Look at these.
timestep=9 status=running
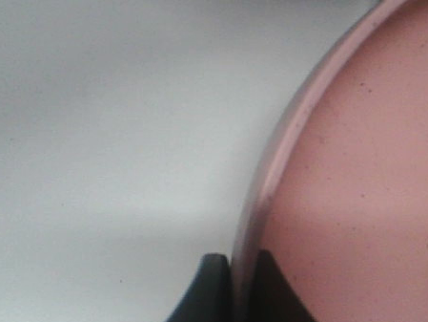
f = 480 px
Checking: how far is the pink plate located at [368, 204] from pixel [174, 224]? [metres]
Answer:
0.086 metres.
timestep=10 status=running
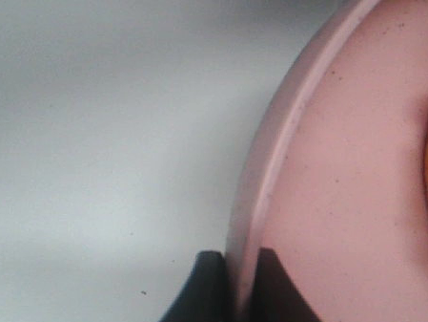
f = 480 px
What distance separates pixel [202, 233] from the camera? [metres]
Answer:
0.246 metres.
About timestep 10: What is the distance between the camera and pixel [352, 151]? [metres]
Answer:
0.127 metres.
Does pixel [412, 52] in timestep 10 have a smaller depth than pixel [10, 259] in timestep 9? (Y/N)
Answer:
Y.
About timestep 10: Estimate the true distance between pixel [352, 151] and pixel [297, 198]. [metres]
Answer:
0.021 metres.
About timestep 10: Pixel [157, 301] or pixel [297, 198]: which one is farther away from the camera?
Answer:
Pixel [157, 301].
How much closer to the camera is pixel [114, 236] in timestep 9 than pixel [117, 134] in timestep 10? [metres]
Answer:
0.037 metres.
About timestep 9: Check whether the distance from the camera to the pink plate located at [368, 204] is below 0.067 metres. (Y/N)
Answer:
N.
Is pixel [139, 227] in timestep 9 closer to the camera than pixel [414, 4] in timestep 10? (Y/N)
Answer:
N.
